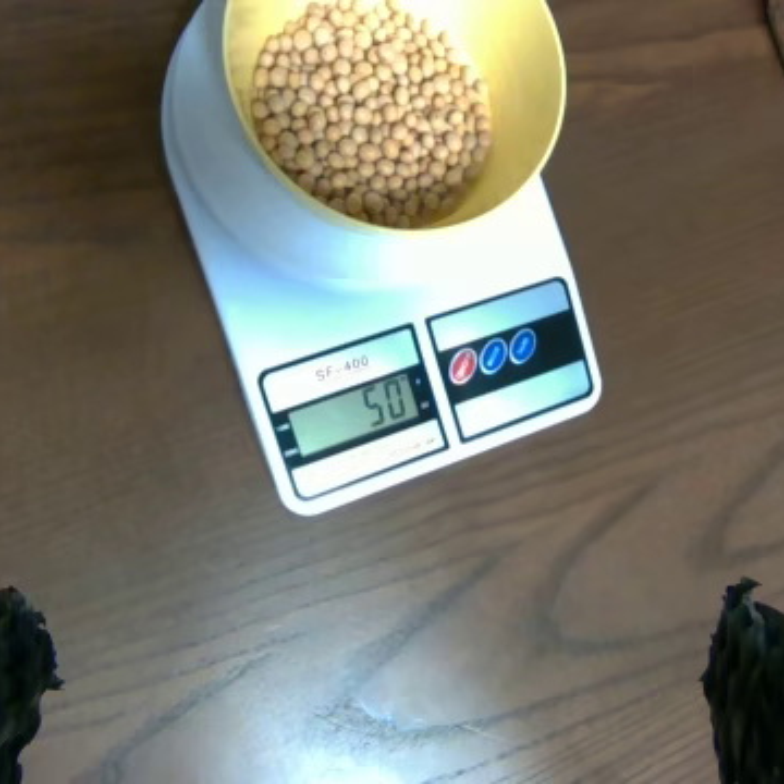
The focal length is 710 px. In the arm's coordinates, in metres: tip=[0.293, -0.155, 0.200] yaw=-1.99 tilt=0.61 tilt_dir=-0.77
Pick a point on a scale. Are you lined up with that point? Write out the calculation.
Scale: pixel (410, 345)
Going straight down, the gripper lands at: (263, 527)
Error right in the picture ~ 0.056 m
Error up in the picture ~ 0.075 m
Picture right, in the arm's axes = (cos(yaw), sin(yaw)) = (cos(-1.99), sin(-1.99)) = (-0.407, -0.913)
Picture up, in the arm's axes = (-sin(yaw), cos(yaw)) = (0.913, -0.407)
Move = error right * picture right + error up * picture up = 0.056 * (-0.407, -0.913) + 0.075 * (0.913, -0.407) = (0.046, -0.082) m
Target = tip + move = (0.293, -0.155) + (0.046, -0.082) = (0.339, -0.237) m
Distance to move = sqrt(0.046**2 + (-0.082)**2) = 0.094 m
Lined up (within 0.02 m)? 0.094 >= 0.02, so no
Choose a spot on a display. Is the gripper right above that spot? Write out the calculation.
Display: pixel (375, 406)
Going straight down, the gripper lands at: (263, 527)
Error right in the picture ~ 0.042 m
Error up in the picture ~ 0.051 m
Picture right, in the arm's axes = (cos(yaw), sin(yaw)) = (cos(-1.99), sin(-1.99)) = (-0.407, -0.913)
Picture up, in the arm's axes = (-sin(yaw), cos(yaw)) = (0.913, -0.407)
Move = error right * picture right + error up * picture up = 0.042 * (-0.407, -0.913) + 0.051 * (0.913, -0.407) = (0.029, -0.059) m
Target = tip + move = (0.293, -0.155) + (0.029, -0.059) = (0.322, -0.214) m
Distance to move = sqrt(0.029**2 + (-0.059)**2) = 0.066 m
Lined up (within 0.02 m)? 0.066 >= 0.02, so no
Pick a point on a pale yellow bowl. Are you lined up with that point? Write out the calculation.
Pale yellow bowl: pixel (501, 35)
Going straight down, the gripper lands at: (263, 527)
Error right in the picture ~ 0.078 m
Error up in the picture ~ 0.188 m
Picture right, in the arm's axes = (cos(yaw), sin(yaw)) = (cos(-1.99), sin(-1.99)) = (-0.407, -0.913)
Picture up, in the arm's axes = (-sin(yaw), cos(yaw)) = (0.913, -0.407)
Move = error right * picture right + error up * picture up = 0.078 * (-0.407, -0.913) + 0.188 * (0.913, -0.407) = (0.140, -0.148) m
Target = tip + move = (0.293, -0.155) + (0.140, -0.148) = (0.433, -0.303) m
Distance to move = sqrt(0.140**2 + (-0.148)**2) = 0.204 m
Lined up (within 0.02 m)? 0.204 >= 0.02, so no
